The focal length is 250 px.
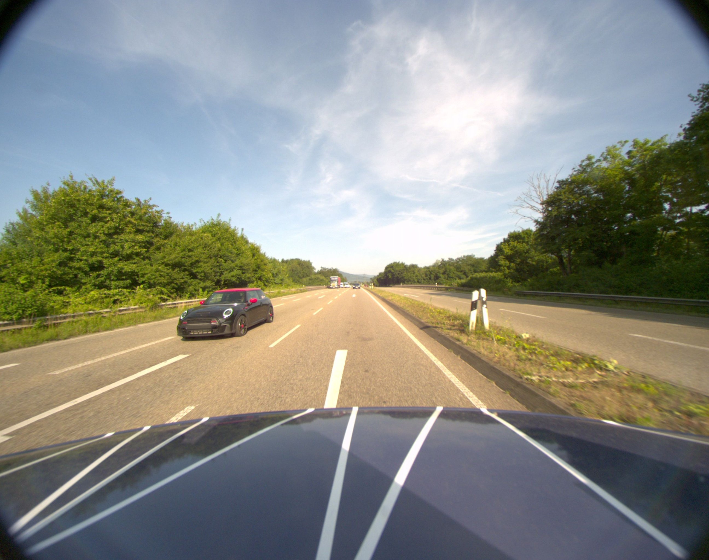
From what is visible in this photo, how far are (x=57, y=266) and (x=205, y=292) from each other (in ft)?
27.2

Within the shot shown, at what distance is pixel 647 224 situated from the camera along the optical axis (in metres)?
17.1

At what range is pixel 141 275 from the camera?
14701mm

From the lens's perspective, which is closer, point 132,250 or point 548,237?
point 132,250

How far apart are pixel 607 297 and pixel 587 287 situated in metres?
5.18

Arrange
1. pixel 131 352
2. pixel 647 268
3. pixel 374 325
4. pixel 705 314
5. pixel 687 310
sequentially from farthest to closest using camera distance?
pixel 647 268
pixel 687 310
pixel 705 314
pixel 374 325
pixel 131 352

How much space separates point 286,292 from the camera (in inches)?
1355

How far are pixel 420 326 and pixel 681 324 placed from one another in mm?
10280

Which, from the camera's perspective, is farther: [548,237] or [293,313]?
[548,237]

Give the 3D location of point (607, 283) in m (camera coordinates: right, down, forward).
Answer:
(18.00, 0.07, 17.78)

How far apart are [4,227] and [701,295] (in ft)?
119

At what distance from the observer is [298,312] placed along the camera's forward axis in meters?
14.3

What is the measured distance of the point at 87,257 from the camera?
1319cm

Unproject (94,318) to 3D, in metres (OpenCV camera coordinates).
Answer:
(-10.19, 1.38, 9.72)

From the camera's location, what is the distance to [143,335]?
8.96 m

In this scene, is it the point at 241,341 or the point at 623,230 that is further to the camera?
the point at 623,230

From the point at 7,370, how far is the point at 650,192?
34824 millimetres

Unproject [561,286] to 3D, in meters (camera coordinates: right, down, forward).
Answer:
(18.28, 0.34, 22.15)

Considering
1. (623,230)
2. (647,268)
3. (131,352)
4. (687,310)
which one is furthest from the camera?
(623,230)

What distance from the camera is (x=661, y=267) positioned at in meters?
15.4

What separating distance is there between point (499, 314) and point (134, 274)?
20445 mm

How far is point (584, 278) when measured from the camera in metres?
20.5

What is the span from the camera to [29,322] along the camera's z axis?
25.7 feet
